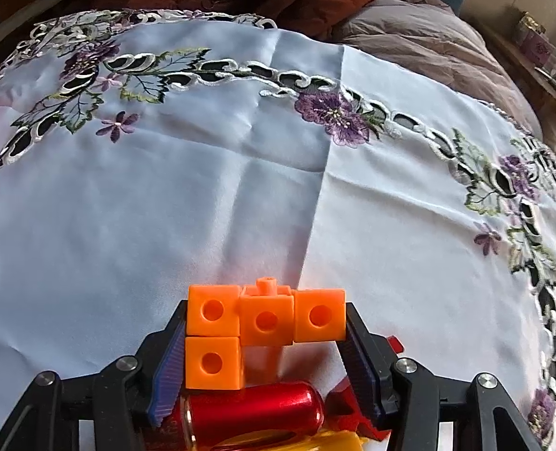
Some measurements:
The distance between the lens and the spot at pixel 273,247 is 0.137 meters.
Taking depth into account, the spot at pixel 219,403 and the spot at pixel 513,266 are 0.210 meters apart.
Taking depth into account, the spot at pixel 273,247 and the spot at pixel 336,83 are 0.155 meters apart.
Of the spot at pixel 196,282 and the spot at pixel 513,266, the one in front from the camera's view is the spot at pixel 196,282.
